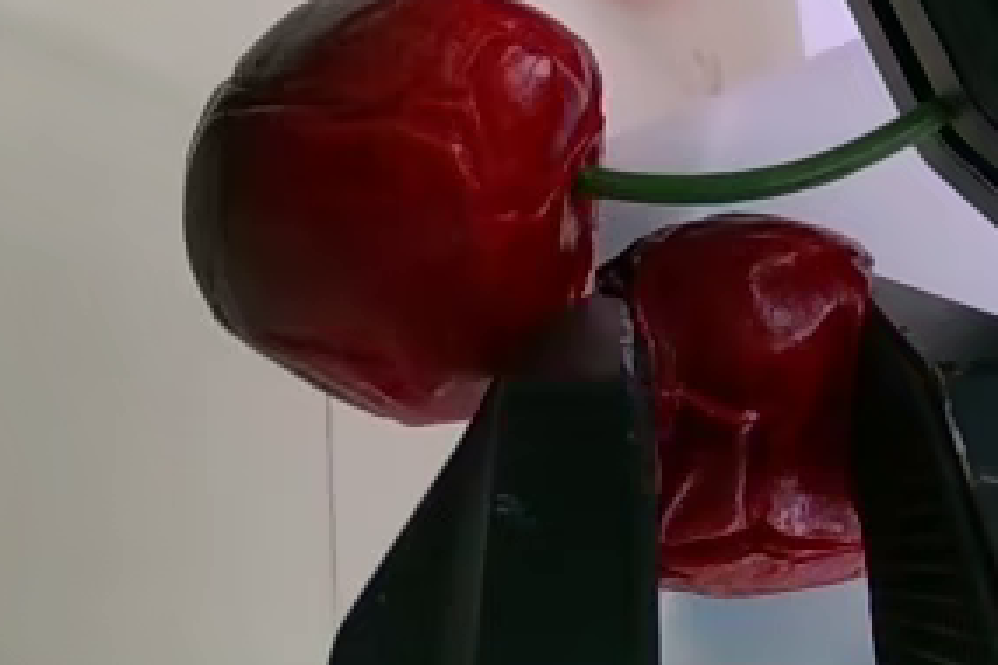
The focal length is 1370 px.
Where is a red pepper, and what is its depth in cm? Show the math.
Position in the image: (390, 229)
Edge pixels: (218, 94), (588, 279)
Apparent size = √((588 - 218)² + (279 - 94)²) = 414 px
True size ≈ 3.0 cm
Depth = focal length · true size / apparent size = 1370 · 3.0 / 414 = 9.9 cm
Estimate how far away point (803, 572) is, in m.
0.100
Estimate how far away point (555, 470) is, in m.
0.072
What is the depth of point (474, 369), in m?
0.098
